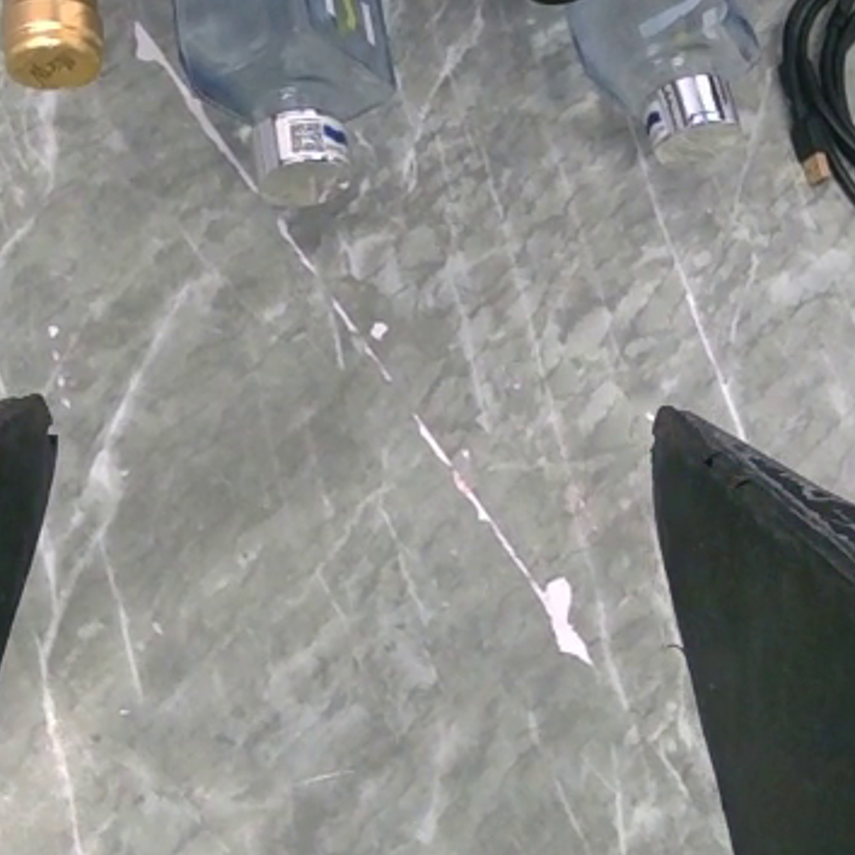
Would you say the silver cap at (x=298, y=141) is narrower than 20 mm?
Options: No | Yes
No
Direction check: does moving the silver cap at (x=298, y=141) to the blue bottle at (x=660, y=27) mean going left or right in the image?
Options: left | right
right
